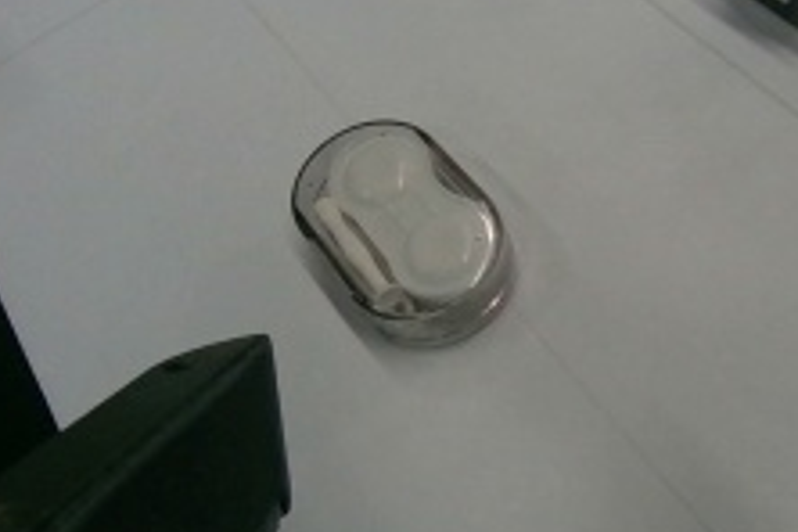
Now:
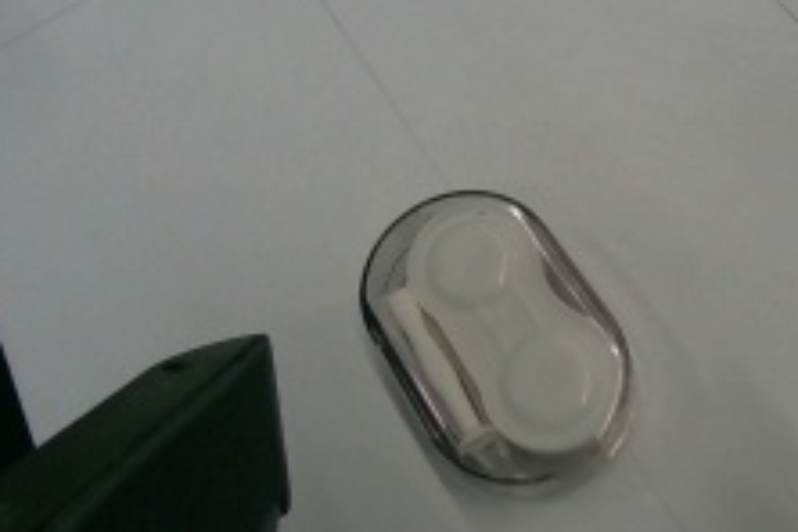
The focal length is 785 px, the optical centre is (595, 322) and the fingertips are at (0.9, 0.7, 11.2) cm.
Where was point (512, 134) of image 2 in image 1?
[409, 90]
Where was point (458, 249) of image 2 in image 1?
[367, 164]
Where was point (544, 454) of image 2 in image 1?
[440, 301]
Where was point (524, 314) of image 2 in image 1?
[421, 204]
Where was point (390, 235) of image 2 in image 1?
[312, 160]
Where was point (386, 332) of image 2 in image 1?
[313, 228]
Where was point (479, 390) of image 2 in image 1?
[387, 260]
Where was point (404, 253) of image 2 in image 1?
[325, 171]
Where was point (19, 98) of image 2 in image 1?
[5, 109]
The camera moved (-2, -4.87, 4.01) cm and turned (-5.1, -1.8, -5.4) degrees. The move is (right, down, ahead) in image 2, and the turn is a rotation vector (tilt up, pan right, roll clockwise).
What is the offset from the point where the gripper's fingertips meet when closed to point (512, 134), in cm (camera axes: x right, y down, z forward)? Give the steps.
Match in image 1: (409, 90)
Lens distortion: small
Corrected for the turn = (409, 90) rotated by (5.1, 1.8, 5.4) degrees = (456, -2)
Parallax in y = -2 − 134 = -136 px
Pixels from centre = -2 − 322 = -324 px
Depth = (focal length × move down − pixels from centre × move ahead) / parallax = (785 × (-4.87) − (-324) × 4.01) / (-136) = (-3822.95 − (-1299.24)) / (-136) = -2523.71 / (-136) = 18.6 cm
Right of the camera = (x − centre x) × depth / focal length = (512 − 595) × 18.6 / 785 = -2.0 cm
Down from the camera = (y − centre y) × depth / focal length = (134 − 322) × 18.6 / 785 = -4.5 cm
From the fingertips = (right, down, depth) − fingertips = (-2.0, -4.5, 18.6) − (0.9, 0.7, 11.2) = (-2.9, -5.2, 7.4) cm
Between the fingers? no
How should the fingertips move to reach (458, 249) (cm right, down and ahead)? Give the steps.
Match in image 1: (367, 164)
Lens distortion: small
Corrected for the turn = (367, 164) rotated by (5.1, 1.8, 5.4) degrees = (408, 71)
Parallax in y = 71 − 249 = -178 px
Pixels from centre = 71 − 322 = -251 px
Depth = (focal length × move down − pixels from centre × move ahead) / parallax = (785 × (-4.87) − (-251) × 4.01) / (-178) = (-3822.95 − (-1006.51)) / (-178) = -2816.44 / (-178) = 15.8 cm
Right of the camera = (x − centre x) × depth / focal length = (458 − 595) × 15.8 / 785 = -2.8 cm
Down from the camera = (y − centre y) × depth / focal length = (249 − 322) × 15.8 / 785 = -1.5 cm
From the fingertips = (right, down, depth) − fingertips = (-2.8, -1.5, 15.8) − (0.9, 0.7, 11.2) = (-3.7, -2.2, 4.6) cm
Between the fingers? no
